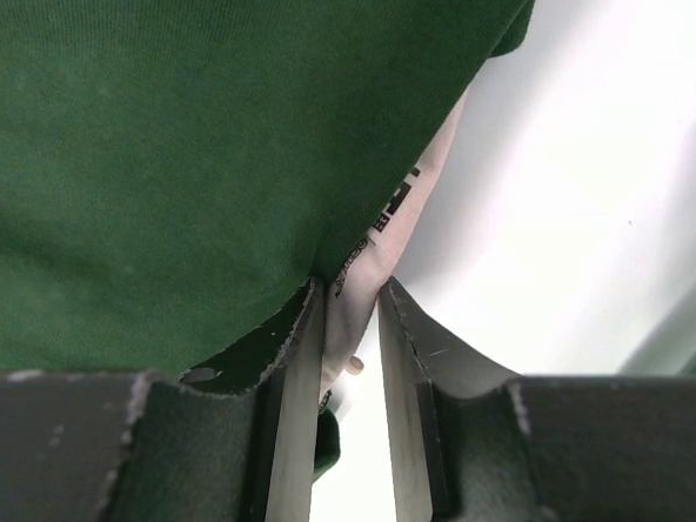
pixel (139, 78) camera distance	117mm
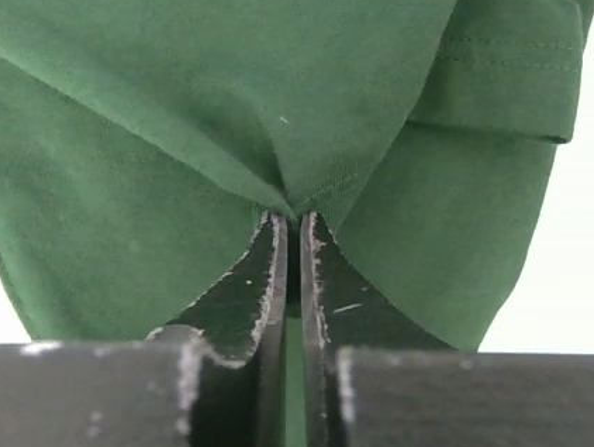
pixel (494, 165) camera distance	173mm
